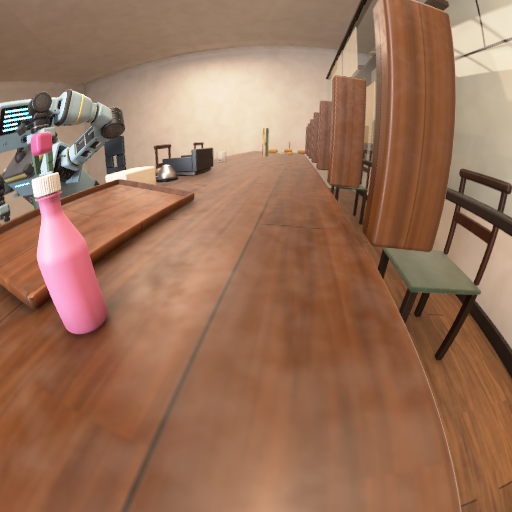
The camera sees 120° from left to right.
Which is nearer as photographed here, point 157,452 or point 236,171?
point 157,452

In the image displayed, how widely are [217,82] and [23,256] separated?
574.2cm

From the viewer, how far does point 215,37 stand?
3451mm

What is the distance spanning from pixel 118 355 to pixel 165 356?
0.047m

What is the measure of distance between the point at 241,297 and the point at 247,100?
5.536 metres

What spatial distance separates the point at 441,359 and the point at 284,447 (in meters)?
1.368

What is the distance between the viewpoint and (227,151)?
17.067ft

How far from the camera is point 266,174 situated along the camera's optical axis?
48.23 inches

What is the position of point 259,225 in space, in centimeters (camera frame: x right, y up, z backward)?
(0.7, 6.3, -50.1)

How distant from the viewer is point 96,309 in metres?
0.210

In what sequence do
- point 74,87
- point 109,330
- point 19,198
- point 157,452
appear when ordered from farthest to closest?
point 74,87, point 19,198, point 109,330, point 157,452

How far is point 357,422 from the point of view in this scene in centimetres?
13.7

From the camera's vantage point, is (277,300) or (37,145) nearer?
(37,145)

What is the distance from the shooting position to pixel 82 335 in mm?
202

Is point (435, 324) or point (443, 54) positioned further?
point (435, 324)

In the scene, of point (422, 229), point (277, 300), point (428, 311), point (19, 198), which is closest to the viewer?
point (277, 300)

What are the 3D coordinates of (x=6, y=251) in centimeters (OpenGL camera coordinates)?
(-45.7, 0.8, -28.2)

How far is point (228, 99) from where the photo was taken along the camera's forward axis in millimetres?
4652

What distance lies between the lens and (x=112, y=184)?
683mm

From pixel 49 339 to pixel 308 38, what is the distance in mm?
5565

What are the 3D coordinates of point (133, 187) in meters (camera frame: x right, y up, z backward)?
(-0.394, 0.220, -0.701)

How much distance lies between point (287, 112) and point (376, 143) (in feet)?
16.862

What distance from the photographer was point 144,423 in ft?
0.438
